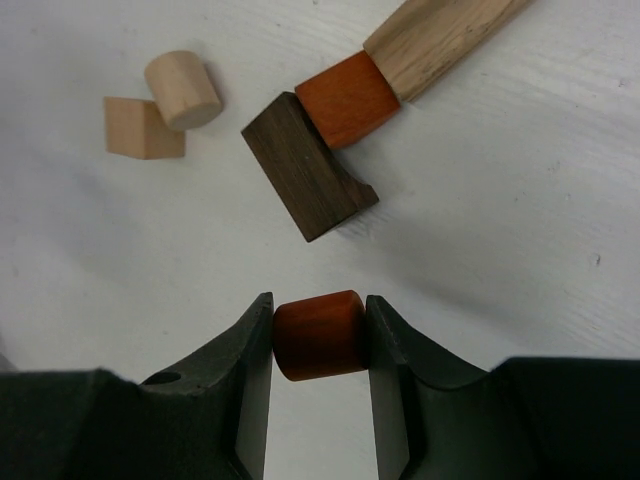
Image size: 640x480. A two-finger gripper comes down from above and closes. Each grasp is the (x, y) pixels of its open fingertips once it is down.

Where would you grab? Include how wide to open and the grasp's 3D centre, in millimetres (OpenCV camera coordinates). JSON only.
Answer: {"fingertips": [[134, 31], [182, 196]], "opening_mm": 90, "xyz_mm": [-93, -71, 215]}

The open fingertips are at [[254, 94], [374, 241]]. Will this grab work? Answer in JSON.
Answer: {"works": true}

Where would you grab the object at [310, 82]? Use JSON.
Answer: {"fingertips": [[266, 92], [375, 230]]}

